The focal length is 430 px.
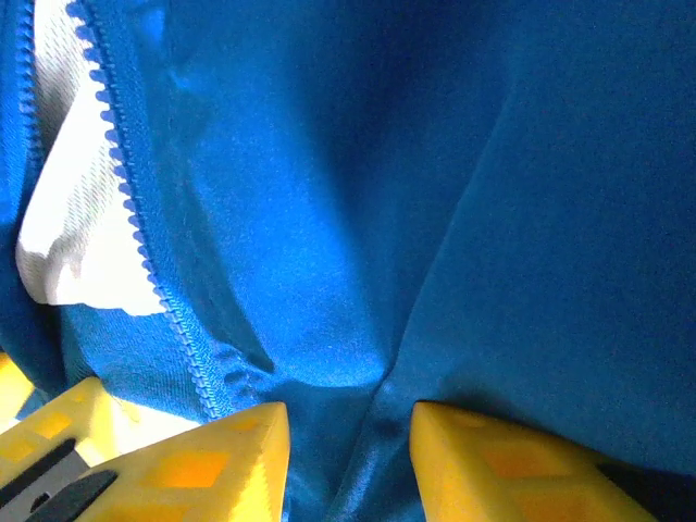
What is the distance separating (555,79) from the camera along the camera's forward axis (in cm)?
6.0

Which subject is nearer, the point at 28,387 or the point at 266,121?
the point at 266,121

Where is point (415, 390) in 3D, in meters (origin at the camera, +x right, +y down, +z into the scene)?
(0.014, 0.027, 0.089)

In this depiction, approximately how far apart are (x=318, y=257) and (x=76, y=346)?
0.12 metres

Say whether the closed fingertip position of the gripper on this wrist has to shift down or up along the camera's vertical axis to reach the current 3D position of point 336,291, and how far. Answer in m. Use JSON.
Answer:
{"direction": "up", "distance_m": 0.029}

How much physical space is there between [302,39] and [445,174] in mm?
35

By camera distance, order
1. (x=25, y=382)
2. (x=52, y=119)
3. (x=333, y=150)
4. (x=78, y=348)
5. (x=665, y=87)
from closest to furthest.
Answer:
(x=665, y=87) → (x=333, y=150) → (x=52, y=119) → (x=78, y=348) → (x=25, y=382)

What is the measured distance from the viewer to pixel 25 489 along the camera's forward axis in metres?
0.12

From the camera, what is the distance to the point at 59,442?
0.14 metres

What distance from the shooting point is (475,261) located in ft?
0.25

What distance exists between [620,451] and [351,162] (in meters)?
0.07

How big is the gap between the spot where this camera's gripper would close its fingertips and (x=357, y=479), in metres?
0.02

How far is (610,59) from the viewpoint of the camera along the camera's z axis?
55mm

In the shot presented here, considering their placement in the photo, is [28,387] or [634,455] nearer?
[634,455]

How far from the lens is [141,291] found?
127 mm

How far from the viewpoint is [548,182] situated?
64 millimetres

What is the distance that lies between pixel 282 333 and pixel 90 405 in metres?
0.10

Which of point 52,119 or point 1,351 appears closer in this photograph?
point 52,119

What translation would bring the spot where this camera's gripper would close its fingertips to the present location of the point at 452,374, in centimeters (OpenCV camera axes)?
(1.9, -1.3, -1.0)

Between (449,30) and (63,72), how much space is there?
0.353 ft

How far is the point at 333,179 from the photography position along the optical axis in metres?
0.09

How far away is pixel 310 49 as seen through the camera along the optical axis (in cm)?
7.5

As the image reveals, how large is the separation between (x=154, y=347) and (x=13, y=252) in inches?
2.51

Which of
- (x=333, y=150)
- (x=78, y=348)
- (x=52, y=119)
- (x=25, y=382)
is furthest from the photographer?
(x=25, y=382)

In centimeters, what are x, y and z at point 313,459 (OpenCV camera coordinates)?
(-1.0, 5.4, 11.5)

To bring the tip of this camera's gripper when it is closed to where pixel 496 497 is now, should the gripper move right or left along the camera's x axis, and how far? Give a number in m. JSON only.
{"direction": "right", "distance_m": 0.018}

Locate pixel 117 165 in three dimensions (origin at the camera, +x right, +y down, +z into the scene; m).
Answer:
(-0.063, -0.026, 0.114)
